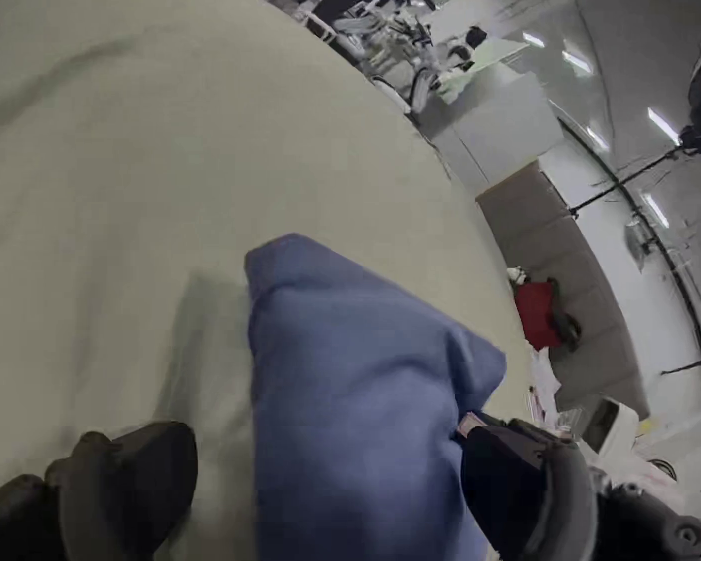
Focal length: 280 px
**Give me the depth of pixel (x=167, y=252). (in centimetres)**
Roughly 9.6 cm from the viewpoint.

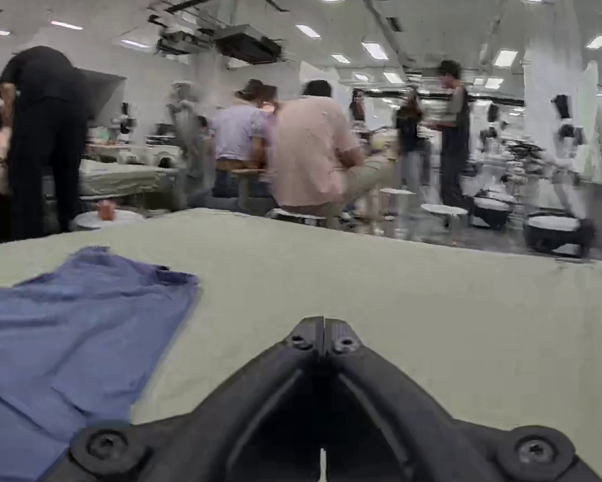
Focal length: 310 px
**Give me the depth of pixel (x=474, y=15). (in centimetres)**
Roughly 489.5 cm from the viewpoint.

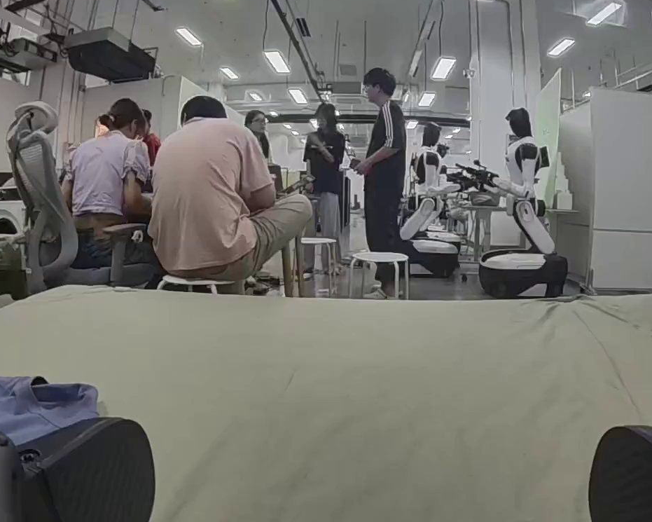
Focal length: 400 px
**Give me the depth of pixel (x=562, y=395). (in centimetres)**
Roughly 46.7 cm from the viewpoint.

